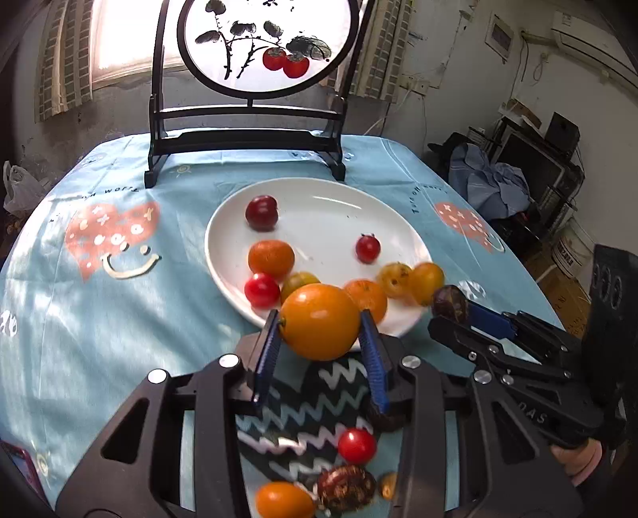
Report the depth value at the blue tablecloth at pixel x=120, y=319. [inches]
6.6 inches
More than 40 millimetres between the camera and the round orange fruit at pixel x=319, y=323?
yes
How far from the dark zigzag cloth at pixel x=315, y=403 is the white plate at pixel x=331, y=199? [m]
0.269 metres
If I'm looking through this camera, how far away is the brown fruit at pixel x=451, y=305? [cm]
14.3 centimetres
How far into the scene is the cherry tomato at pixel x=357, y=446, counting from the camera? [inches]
5.1 inches
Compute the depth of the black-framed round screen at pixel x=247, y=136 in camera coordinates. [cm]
39.7 centimetres
